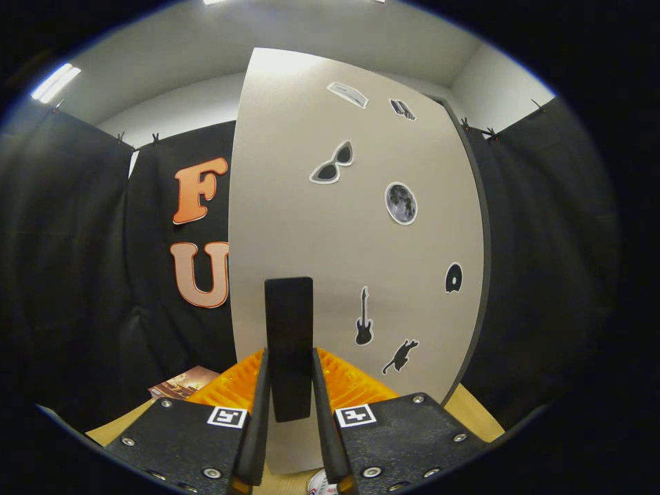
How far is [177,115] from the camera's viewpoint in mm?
950

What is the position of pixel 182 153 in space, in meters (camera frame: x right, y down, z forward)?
(-0.690, -0.545, 0.834)

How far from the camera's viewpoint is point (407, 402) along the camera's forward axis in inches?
2.53

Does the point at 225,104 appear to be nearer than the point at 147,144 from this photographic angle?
No

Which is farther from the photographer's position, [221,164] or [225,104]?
[225,104]

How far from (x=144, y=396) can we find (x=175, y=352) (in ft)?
1.14

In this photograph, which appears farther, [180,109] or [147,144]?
[180,109]

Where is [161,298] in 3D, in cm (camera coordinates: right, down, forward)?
(-76.1, 26.3, 79.3)

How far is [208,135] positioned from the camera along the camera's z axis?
2.777ft

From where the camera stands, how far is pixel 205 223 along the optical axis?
0.81 meters

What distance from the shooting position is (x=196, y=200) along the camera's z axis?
81.8 cm

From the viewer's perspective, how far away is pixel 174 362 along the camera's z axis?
0.75m

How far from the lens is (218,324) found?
0.79 meters

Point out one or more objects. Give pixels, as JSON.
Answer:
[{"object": "upright handle", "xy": [289, 344]}, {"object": "cabinet door", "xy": [293, 226]}, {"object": "booth wall", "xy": [73, 260]}, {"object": "booklet", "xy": [183, 382]}]

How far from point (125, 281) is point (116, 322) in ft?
0.74

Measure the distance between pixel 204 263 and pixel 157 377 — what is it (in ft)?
2.38

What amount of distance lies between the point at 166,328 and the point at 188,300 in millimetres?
233

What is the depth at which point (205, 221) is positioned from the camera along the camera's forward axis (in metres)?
0.81
